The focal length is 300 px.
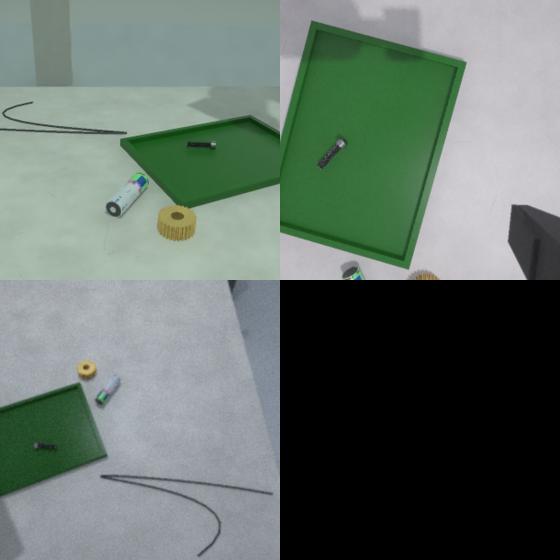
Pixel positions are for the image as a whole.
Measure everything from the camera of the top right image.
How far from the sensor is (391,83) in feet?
1.080

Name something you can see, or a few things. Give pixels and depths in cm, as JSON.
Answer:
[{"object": "bolt", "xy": [332, 152], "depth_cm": 33.0}, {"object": "tray", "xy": [381, 152], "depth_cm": 34.0}]

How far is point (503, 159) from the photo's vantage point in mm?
344

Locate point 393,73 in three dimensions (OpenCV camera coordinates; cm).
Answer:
(-3.0, -7.5, 32.8)

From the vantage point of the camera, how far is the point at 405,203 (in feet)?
1.139

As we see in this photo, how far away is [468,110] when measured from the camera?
33.6 cm

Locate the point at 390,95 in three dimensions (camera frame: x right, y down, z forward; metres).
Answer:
(-0.033, -0.050, 0.331)

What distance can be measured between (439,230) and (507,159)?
112 millimetres

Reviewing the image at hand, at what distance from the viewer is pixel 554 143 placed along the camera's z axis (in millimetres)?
341

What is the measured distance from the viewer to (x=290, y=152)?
339 millimetres

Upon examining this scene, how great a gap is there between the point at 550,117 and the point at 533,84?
0.041 meters

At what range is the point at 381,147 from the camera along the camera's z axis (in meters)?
0.339

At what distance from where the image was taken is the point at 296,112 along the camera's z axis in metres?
0.332

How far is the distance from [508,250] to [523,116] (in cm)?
15.4
